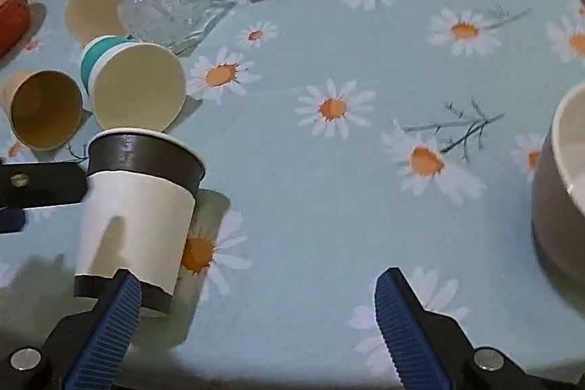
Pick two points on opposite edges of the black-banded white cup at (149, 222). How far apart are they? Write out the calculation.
Real size ≈ 5.9 cm
Endpoints: (82, 209), (187, 230)
Size in the image = √((187 - 82)² + (230 - 209)²) = 107 px
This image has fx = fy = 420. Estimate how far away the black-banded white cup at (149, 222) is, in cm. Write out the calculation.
Distance = focal length · real size / size in the image = 420 · 5.9 / 107 = 23.2 cm
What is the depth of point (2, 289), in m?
0.277
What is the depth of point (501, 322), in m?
0.176
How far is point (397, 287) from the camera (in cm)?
10.2
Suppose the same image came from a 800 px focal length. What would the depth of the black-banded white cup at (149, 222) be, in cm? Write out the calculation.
Distance = focal length · real size / size in the image = 800 · 5.9 / 107 = 44.1 cm
